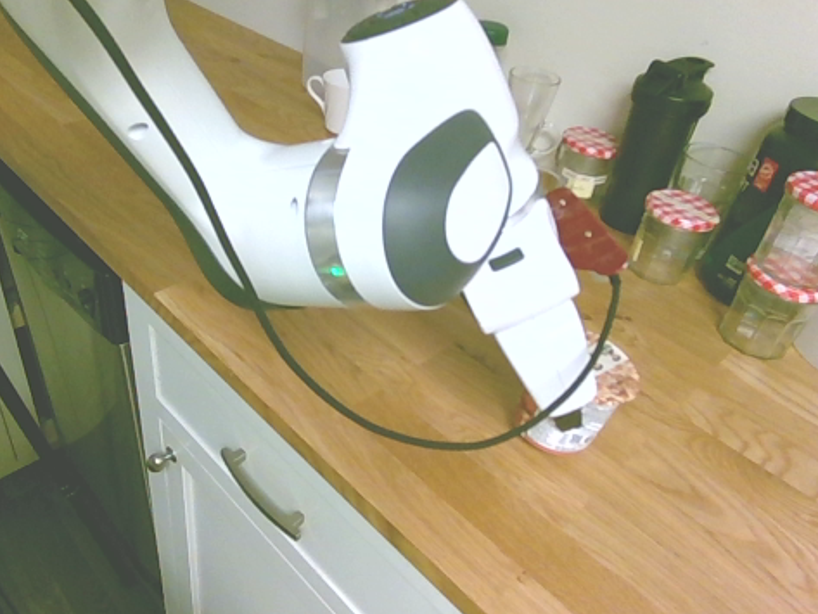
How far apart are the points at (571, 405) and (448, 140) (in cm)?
19.5
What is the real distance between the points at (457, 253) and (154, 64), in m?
0.17
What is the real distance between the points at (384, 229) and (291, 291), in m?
0.08
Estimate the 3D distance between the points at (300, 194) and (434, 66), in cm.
9.5
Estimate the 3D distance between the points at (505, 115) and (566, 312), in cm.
12.0
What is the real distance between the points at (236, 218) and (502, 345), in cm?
17.4
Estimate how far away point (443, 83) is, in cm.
34.7
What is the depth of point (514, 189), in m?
0.36
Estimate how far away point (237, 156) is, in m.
0.38
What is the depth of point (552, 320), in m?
0.40
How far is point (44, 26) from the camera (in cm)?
27.0
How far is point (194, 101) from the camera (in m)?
0.35
